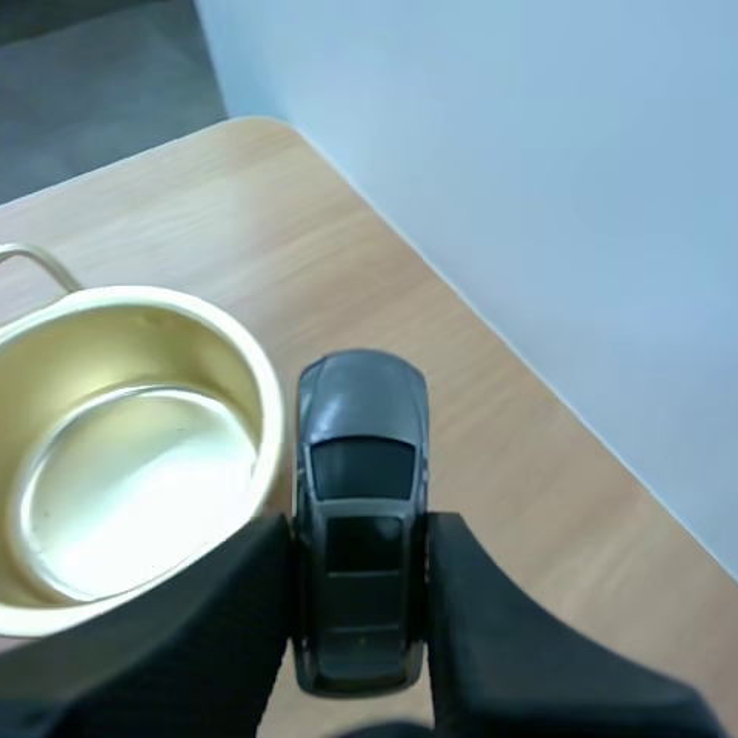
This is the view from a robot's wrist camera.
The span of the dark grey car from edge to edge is 0.024 m.
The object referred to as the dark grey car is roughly 0.066 m long.
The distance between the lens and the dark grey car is 0.107 m.
